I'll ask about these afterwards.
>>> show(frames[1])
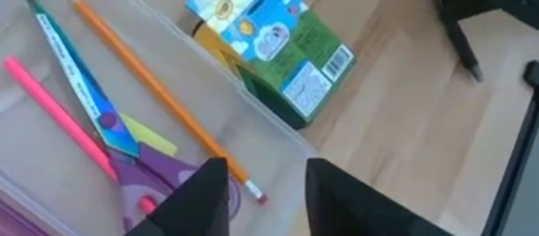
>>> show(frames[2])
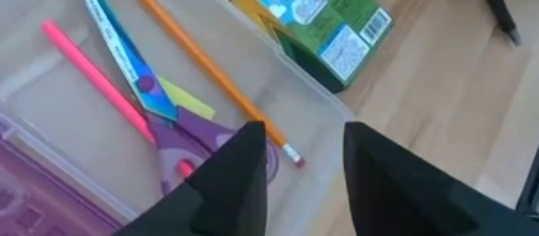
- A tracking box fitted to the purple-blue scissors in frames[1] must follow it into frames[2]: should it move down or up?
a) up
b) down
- a
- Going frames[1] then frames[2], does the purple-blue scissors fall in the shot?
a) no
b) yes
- a
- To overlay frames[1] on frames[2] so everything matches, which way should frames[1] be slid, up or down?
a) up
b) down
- a
